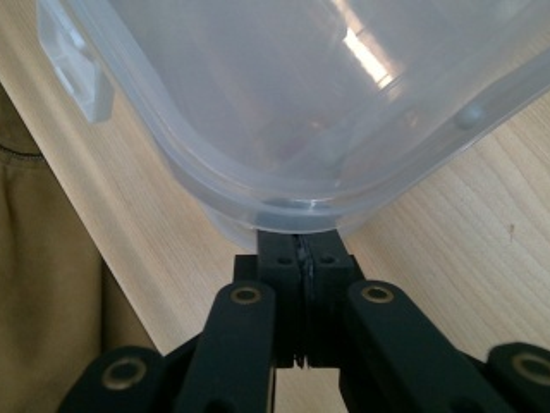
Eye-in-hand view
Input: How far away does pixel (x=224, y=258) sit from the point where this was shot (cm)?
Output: Around 23.4 centimetres.
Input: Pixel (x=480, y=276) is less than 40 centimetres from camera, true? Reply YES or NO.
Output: YES
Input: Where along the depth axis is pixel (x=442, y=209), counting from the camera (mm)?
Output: That's 227 millimetres.
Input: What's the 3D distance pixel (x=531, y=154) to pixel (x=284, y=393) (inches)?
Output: Around 8.1 inches, point to point.
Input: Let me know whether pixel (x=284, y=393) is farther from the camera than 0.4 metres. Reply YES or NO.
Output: NO
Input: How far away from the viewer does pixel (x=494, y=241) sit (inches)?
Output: 8.8 inches or so.
